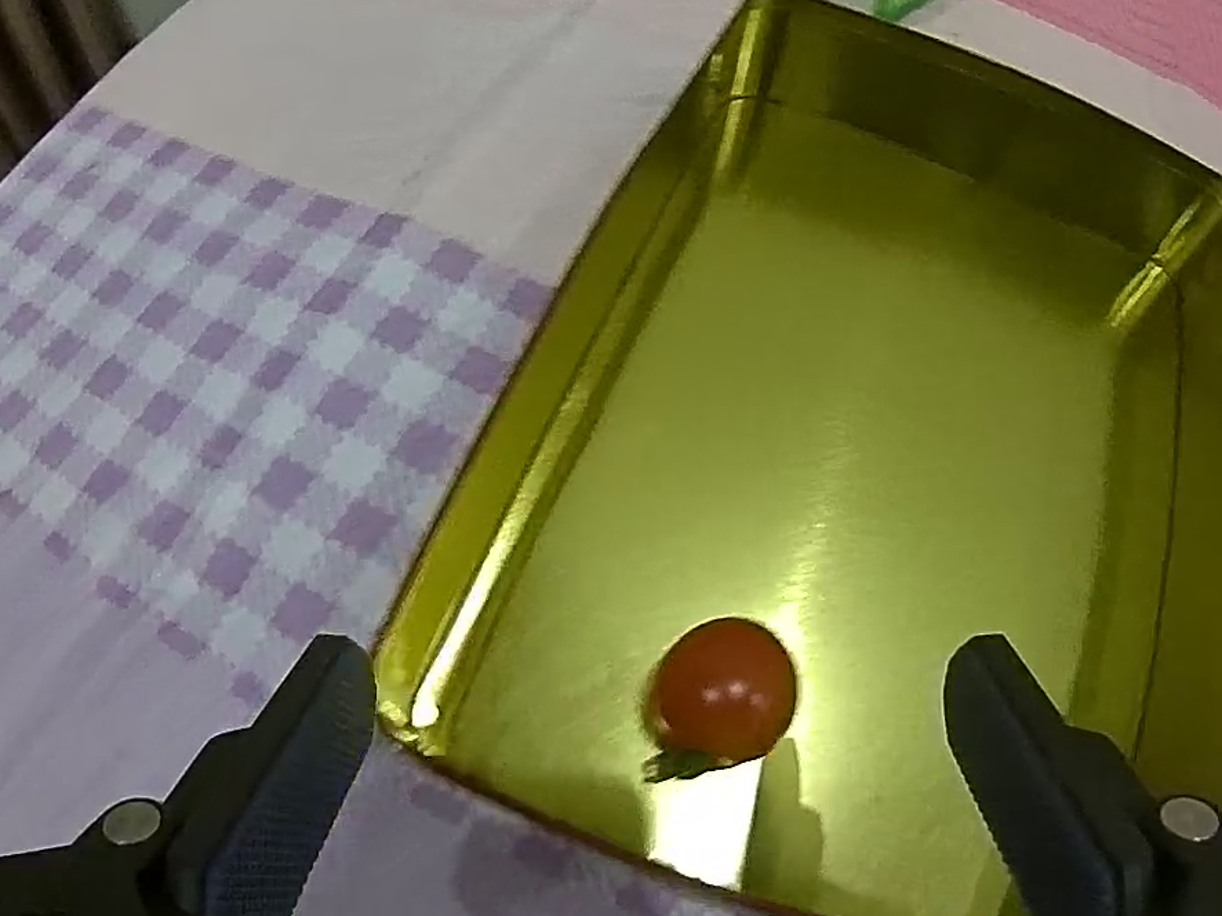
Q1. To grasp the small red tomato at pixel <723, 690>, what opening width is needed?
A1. 0.031 m

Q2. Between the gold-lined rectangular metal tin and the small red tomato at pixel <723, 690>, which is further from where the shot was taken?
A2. the gold-lined rectangular metal tin

